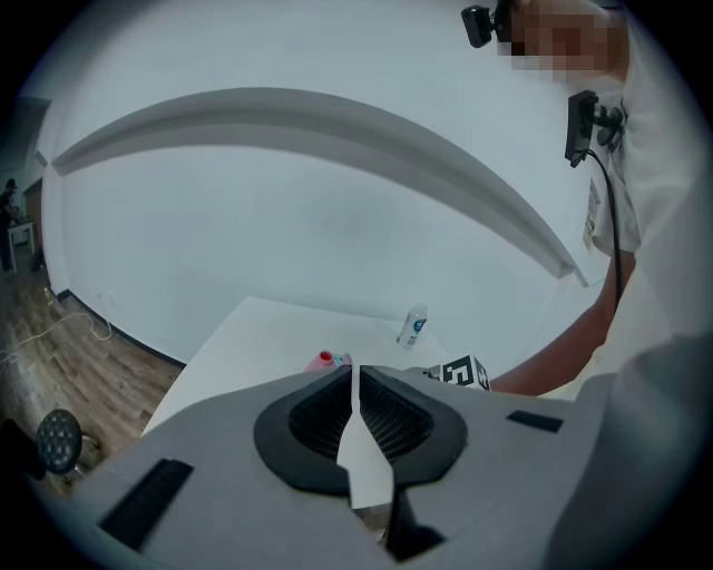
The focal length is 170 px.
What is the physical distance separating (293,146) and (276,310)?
24.22 inches

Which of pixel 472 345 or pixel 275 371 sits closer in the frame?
pixel 275 371

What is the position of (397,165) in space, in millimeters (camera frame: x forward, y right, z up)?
(558, 151, 465)

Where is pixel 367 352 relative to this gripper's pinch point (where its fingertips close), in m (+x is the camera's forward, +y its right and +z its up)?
(0.408, 0.022, -0.161)

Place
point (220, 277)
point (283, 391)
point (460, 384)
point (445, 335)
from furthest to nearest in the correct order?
point (445, 335) → point (220, 277) → point (460, 384) → point (283, 391)

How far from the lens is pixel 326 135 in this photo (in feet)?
1.606

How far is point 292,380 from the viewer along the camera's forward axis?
80 mm

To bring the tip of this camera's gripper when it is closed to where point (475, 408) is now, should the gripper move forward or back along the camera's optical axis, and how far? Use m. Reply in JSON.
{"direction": "back", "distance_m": 0.060}

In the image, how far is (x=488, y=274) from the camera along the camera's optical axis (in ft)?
2.561

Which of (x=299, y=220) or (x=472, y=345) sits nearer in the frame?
(x=299, y=220)

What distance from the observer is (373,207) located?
60.6 cm

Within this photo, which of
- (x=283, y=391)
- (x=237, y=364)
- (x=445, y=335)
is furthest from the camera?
(x=445, y=335)

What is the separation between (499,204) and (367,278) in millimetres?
784

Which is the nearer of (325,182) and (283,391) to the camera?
(283,391)

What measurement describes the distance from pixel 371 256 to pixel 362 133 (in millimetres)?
486

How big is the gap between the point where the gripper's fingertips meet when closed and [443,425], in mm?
70

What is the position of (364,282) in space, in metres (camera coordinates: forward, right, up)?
(0.705, 0.030, 0.015)

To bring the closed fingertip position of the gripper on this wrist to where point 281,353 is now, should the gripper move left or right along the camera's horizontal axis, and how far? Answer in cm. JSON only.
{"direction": "left", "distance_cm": 21.6}

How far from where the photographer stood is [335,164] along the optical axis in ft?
1.751

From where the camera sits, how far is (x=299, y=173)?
0.527 meters

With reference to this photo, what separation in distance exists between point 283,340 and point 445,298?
0.742 metres

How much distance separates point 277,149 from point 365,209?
0.406 meters

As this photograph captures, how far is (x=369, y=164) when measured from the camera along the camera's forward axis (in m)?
0.547

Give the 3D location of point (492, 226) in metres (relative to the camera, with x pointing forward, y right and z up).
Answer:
(0.690, 0.683, 0.300)

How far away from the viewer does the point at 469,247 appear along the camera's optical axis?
2.339 ft

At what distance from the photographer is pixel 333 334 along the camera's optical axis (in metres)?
0.559

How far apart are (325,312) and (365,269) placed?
0.786 feet
